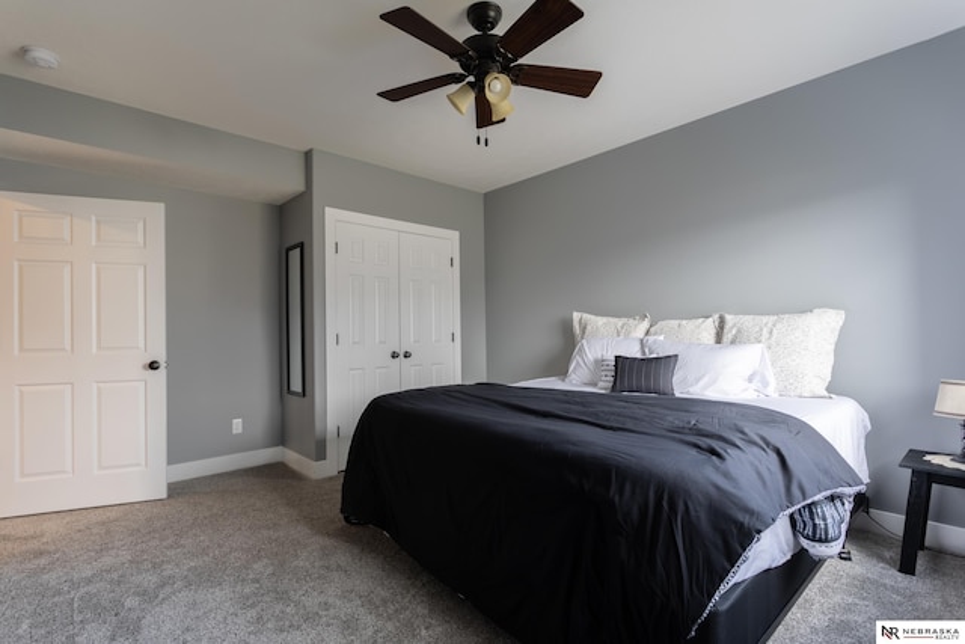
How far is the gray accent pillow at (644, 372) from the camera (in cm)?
270.7
